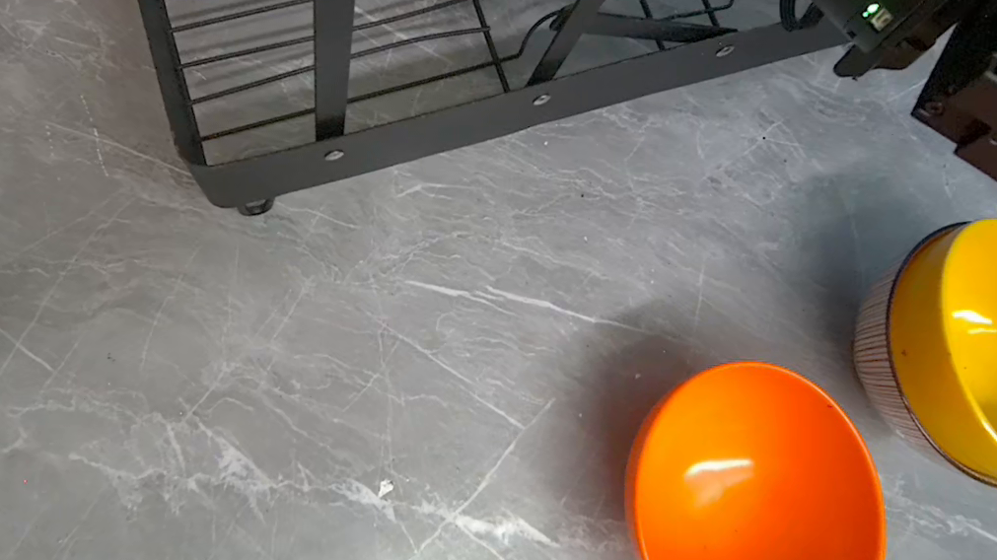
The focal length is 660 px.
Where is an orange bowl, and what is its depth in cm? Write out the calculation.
Location: (754, 493)
Edge pixels: (634, 541), (876, 474)
Size in the image = √((876 − 634)² + (541 − 474)²) = 251 px
True size ≈ 10.8 cm
Depth = focal length × true size / size in the image = 660 × 10.8 / 251 = 28.4 cm
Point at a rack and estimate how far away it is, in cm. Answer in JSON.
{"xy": [380, 21], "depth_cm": 34.7}
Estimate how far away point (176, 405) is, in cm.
29.8
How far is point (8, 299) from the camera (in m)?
0.296
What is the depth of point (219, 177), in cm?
26.6
